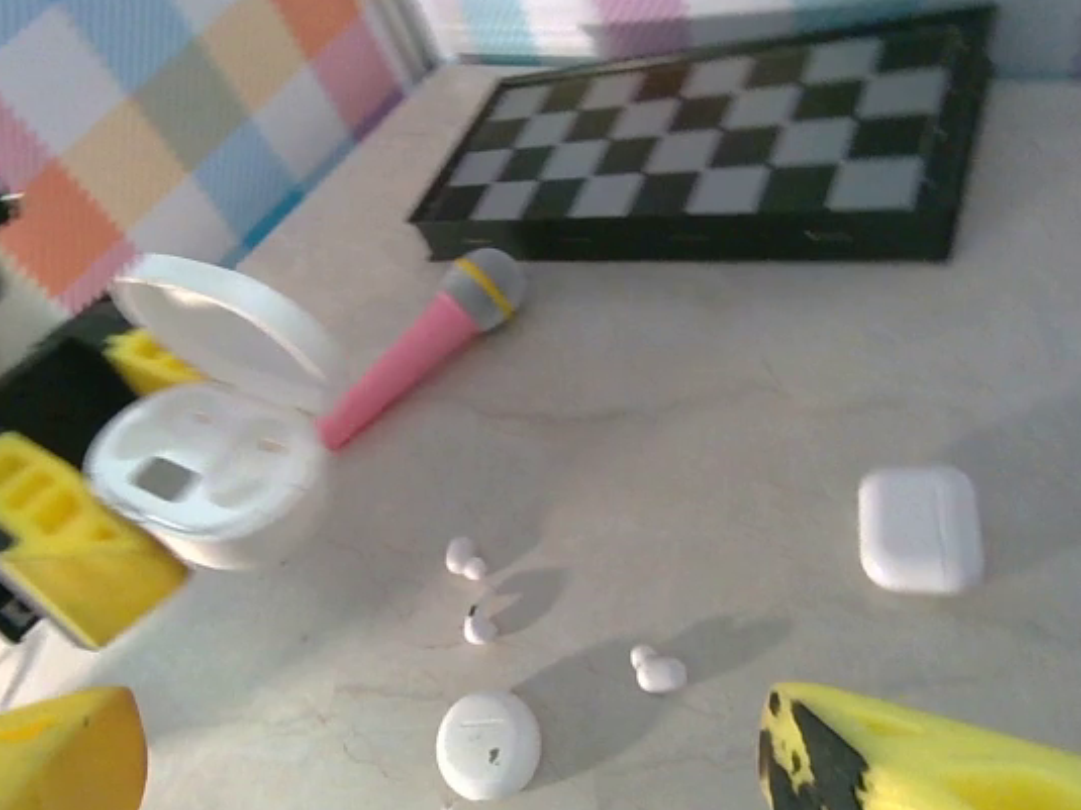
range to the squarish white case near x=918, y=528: 13 in.
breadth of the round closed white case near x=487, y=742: 2 in.
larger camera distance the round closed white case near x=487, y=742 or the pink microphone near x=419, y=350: The pink microphone.
